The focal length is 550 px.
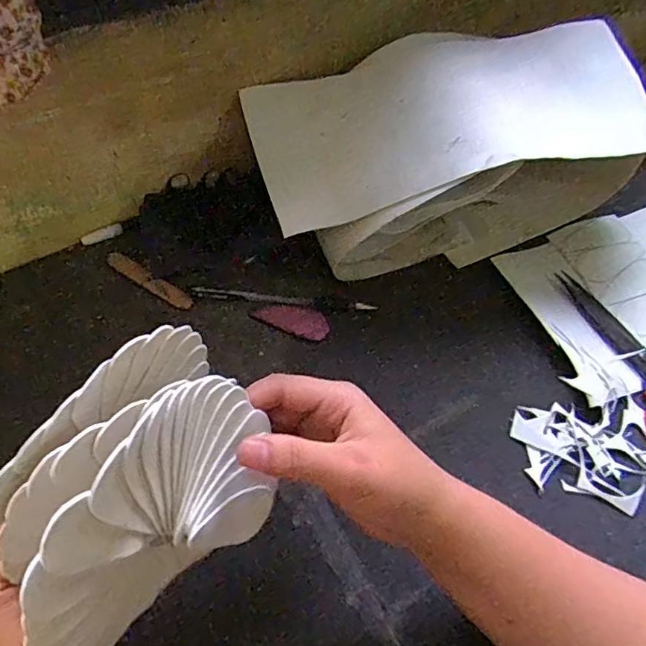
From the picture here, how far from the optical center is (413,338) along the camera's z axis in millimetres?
463

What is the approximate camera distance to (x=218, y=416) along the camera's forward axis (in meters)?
0.26

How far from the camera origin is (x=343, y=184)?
44.1cm

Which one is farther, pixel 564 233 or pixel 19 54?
pixel 564 233

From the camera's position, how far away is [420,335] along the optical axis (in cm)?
46.5

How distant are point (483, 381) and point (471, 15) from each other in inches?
14.94

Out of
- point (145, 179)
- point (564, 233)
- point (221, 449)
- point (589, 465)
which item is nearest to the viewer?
point (221, 449)

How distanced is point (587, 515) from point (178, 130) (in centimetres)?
42.8

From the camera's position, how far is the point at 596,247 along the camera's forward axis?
1.710 ft

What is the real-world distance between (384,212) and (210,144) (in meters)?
0.17

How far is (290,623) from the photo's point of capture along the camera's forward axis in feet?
1.19

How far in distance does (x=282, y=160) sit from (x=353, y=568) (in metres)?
0.31

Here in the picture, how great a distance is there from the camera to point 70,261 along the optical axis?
1.501ft

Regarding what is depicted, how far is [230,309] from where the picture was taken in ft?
1.50

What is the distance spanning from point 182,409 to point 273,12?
1.092ft

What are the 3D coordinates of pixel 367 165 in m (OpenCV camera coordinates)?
(0.034, -0.130, 0.445)

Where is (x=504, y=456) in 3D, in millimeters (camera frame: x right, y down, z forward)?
(131, 97, 426)

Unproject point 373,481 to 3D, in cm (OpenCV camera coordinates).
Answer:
(2.3, 7.6, 27.5)

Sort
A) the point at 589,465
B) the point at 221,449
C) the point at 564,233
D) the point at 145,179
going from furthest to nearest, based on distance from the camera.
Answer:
the point at 564,233
the point at 145,179
the point at 589,465
the point at 221,449

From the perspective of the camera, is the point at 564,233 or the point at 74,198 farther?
the point at 564,233

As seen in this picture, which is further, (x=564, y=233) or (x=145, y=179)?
(x=564, y=233)

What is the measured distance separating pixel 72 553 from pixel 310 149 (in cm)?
35.0

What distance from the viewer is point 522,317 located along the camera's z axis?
470 mm
